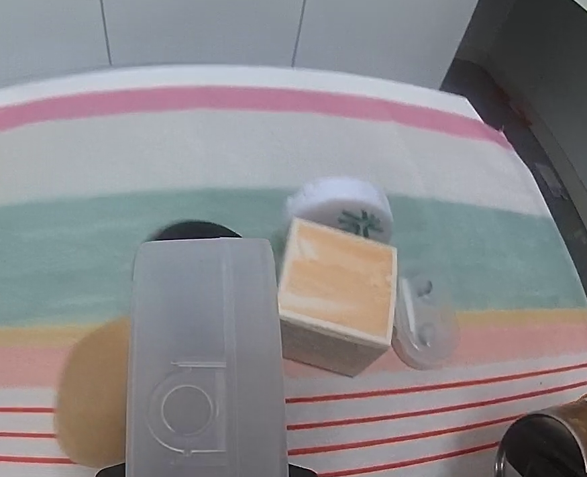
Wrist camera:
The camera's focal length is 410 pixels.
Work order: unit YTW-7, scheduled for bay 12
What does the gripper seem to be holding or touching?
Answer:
a frosted, see-through plastic piece
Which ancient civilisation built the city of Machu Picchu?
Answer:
The Inca built Machu Picchu.
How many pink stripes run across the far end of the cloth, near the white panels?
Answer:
There is one pink stripe there.
Depth check: which is nearer the camera, the spot at pixel x=206, y=348 or the surface at x=521, y=245?
Answer:
spot at pixel x=206, y=348
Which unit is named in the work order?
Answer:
YTW-7
delta depth the striped cloth at pixel x=4, y=280 vs the surface at x=274, y=379? Use m. Leave out the unit.
Answer:
0.109
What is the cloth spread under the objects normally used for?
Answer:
covering a table
